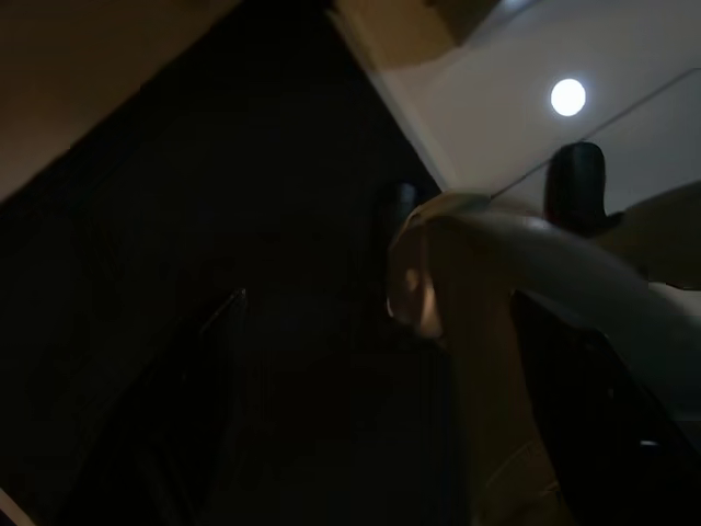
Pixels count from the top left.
Operator: Range to the surface at <597, 128>? Use centimeters. Answer in a sentence.
Robot: Its depth is about 56.7 cm.
Operator: What's the camera depth reading for the surface at <601, 121>? Use centimeters. Answer in a sentence.
Robot: I'd say 56.4 cm.
Operator: If I'm looking through this camera, how far away is the surface at <428, 89>? Use centimeters. Answer in a sentence.
Robot: The surface at <428, 89> sits about 56.2 cm away.
Operator: How far away does the surface at <79, 139> sit from the point where this was shot? Use centimeters. Tell me briefly.
Robot: 55.6 cm or so.
Operator: Estimate, in the real 3D scene, the distance from the surface at <428, 89> to the surface at <429, 81>. Use centimeters. Answer in a sentence.
Robot: The distance is about 0.9 cm.
Operator: Using depth, how far is the surface at <79, 139> from the surface at <553, 129>? Use centimeters. Answer in a sentence.
Robot: That's roughly 60.1 cm.
Operator: Depth estimate for the surface at <429, 81>, please. Use centimeters. Answer in a sentence.
Robot: The surface at <429, 81> sits about 56.0 cm away.
Operator: how far away is the surface at <345, 15> from the camera in this shot
Use centimeters. Answer in a sentence.
Robot: I'd say 54.2 cm.
